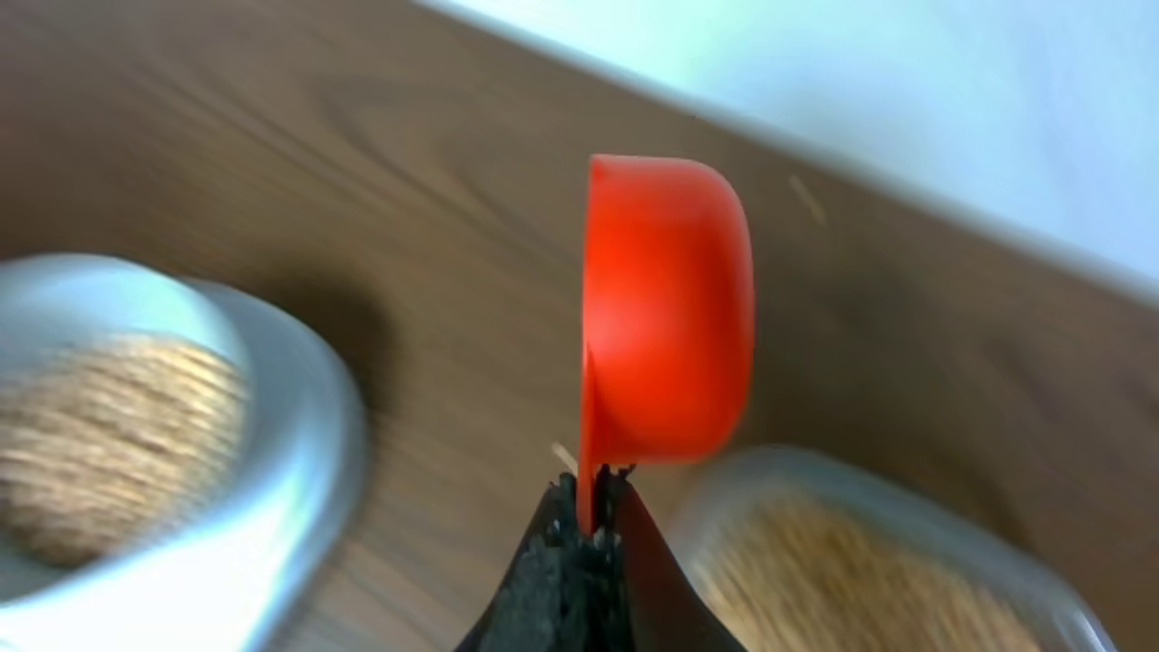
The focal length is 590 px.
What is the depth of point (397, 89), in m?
0.370
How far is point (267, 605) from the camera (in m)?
0.236
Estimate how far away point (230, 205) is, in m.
0.330
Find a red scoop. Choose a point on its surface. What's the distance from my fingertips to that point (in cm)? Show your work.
Where the fingertips would meet: pixel (572, 539), depth: about 9.5 cm
Red scoop: pixel (665, 256), depth: about 9.6 cm
Ahead = object depth - fingertip depth = 9.6 - 9.5 = 0.1 cm
Right of the fingertips: about 1.5 cm
Down from the fingertips: about -4.6 cm
Distance = sqrt(ahead^2 + right^2 + down^2) = sqrt(0.1^2 + 1.5^2 + (-4.6)^2) = 4.8 cm
